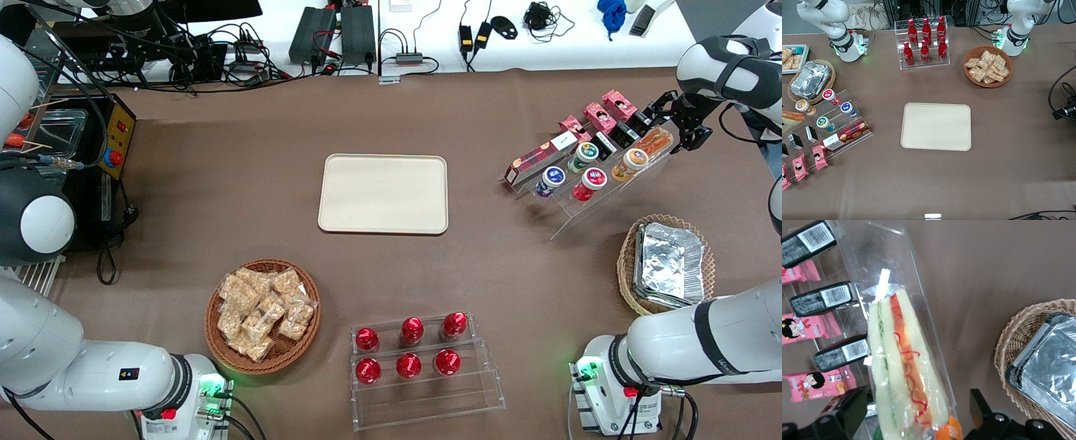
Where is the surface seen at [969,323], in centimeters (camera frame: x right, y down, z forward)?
(7.9, -1.3, 36.4)

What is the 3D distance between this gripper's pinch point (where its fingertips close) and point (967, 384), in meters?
0.260

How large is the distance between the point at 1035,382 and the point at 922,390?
29.2 cm

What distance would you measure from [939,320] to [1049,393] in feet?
0.835

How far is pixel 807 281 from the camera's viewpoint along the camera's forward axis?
1.110 ft

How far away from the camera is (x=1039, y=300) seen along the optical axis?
1.181 feet

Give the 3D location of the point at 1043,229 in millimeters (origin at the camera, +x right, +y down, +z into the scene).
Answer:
(217, -194, 336)

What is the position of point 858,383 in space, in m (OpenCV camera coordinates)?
(-0.137, 0.101, 0.333)

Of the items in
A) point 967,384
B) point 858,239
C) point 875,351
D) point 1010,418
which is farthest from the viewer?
point 967,384

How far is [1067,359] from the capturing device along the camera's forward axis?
13.15 inches

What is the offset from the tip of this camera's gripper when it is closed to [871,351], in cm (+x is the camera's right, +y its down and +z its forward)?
(-4.5, -3.3, 0.8)

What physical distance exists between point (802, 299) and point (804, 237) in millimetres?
69

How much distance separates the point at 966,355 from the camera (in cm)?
37.7

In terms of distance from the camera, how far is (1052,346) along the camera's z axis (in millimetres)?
330

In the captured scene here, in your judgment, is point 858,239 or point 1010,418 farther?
point 858,239

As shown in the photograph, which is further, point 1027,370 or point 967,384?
point 967,384

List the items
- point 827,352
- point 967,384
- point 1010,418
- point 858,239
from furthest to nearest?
1. point 967,384
2. point 827,352
3. point 858,239
4. point 1010,418

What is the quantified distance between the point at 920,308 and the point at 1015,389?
0.244m

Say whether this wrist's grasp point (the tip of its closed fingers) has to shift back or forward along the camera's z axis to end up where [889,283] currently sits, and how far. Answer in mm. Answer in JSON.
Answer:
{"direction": "forward", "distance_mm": 48}

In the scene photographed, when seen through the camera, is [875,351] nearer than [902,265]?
Yes

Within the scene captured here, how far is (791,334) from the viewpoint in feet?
0.947

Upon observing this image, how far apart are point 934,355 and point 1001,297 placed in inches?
7.13

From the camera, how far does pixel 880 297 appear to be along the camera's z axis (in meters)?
0.202

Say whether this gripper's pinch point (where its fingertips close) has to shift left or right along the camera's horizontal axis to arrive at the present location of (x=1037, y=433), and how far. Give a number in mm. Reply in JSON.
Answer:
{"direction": "right", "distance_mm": 60}

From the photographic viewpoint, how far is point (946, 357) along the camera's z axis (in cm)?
37.5

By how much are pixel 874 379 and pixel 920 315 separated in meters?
0.217

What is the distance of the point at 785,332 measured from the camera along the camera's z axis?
0.942ft
